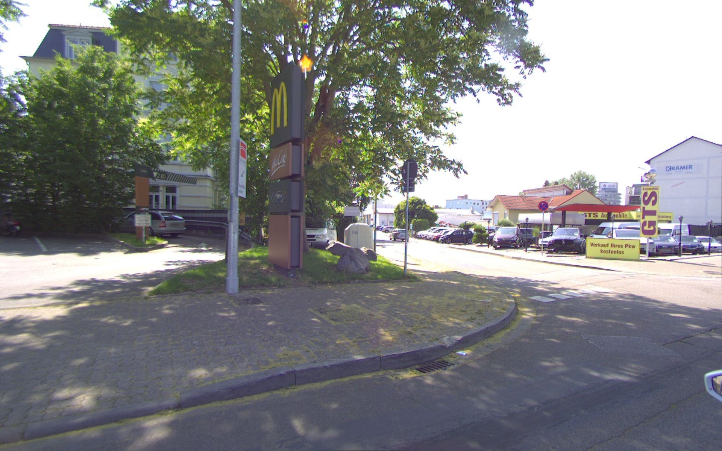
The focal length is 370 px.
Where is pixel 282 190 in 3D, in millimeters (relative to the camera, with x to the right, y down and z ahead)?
(-1714, -767, 7844)

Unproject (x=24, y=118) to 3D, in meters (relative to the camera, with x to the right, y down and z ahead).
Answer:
(-15.82, -4.93, 17.25)

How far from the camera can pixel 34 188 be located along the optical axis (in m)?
18.7

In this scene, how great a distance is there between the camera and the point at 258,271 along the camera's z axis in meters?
7.97

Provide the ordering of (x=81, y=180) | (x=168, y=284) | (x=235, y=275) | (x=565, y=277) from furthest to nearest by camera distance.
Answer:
(x=81, y=180) > (x=565, y=277) > (x=235, y=275) > (x=168, y=284)

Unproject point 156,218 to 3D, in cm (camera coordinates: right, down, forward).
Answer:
(-1074, -51, 1915)

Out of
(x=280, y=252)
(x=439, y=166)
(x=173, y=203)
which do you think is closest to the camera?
(x=280, y=252)

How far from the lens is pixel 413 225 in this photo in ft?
187

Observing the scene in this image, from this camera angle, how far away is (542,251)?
22.4m

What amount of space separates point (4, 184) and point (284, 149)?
18684mm

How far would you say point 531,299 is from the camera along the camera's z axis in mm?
7803

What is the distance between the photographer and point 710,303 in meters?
7.88

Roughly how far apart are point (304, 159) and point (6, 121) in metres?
16.1

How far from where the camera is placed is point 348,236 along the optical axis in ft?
62.2

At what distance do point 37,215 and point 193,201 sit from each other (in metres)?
9.91

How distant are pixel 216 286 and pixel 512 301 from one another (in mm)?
5831

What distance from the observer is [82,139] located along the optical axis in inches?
736

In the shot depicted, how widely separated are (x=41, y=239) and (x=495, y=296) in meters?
18.2

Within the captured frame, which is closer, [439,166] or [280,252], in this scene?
[280,252]

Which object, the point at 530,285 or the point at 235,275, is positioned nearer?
the point at 235,275

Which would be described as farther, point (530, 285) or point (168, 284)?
point (530, 285)

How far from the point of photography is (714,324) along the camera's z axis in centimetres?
601

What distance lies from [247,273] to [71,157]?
15.2m
